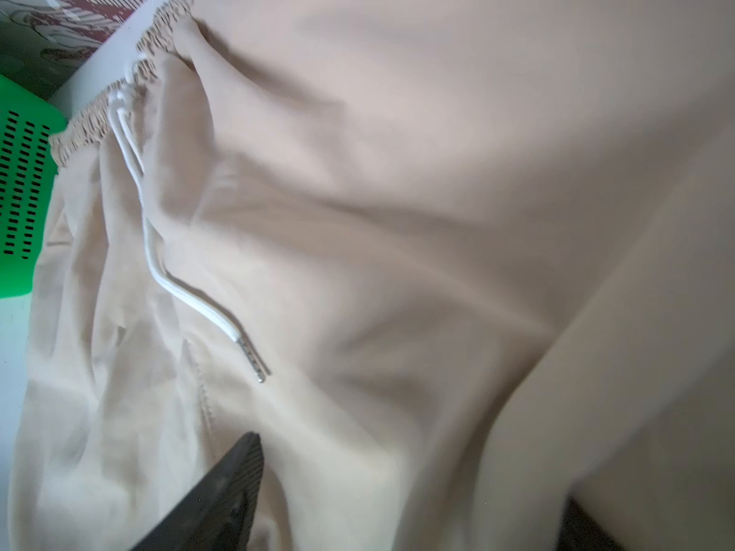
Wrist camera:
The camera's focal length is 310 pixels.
Give me the range from the camera to pixel column 118, row 335. No need to be exact. Don't use digits.
nineteen centimetres

Give me the range from the camera to pixel column 307, row 53. No need to be exact. Don't use digits.
fourteen centimetres

Give me the range from the camera to pixel column 181, row 227. No need to be exact. Don't use digits.
fourteen centimetres

Give me the range from the camera to pixel column 42, row 434. No need to be exact. Don't use digits.
twenty-two centimetres

Give me the range from the camera to pixel column 262, row 309. No need to be exact. Don't use digits.
twelve centimetres

Give me the range from the camera to pixel column 233, row 20. No need to be exact. Don't use digits.
seventeen centimetres

Compute the depth of pixel column 78, row 128 in camera coordinates. No need to be exact. Don't use digits.
twenty-six centimetres

Using depth, how far is pixel column 307, row 53 from pixel column 262, row 309? No need to be exact. Don't use digits.
eleven centimetres

